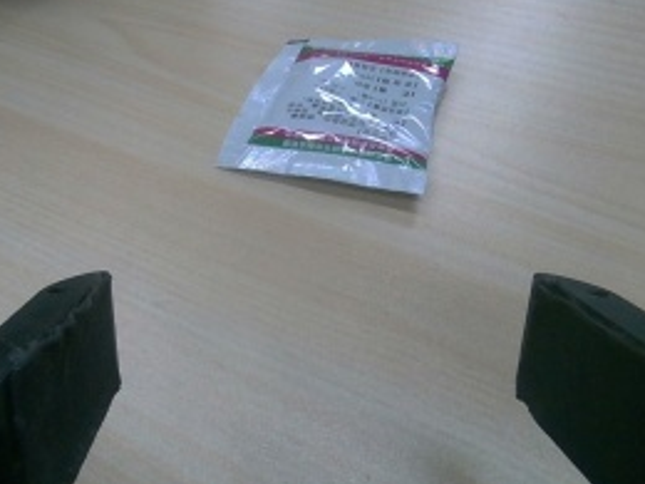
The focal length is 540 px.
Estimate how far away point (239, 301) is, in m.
0.150
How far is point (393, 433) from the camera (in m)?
0.126
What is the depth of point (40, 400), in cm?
6.8
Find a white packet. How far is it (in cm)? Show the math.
Position in the image: (336, 120)
Opposite edges: (252, 94), (432, 118)
Size in the image = sqrt((432 - 252)^2 + (118 - 94)^2) = 182 px
Real size ≈ 6.6 cm
Distance from the camera = focal length * real size / size in the image = 540 * 6.6 / 182 = 19.6 cm
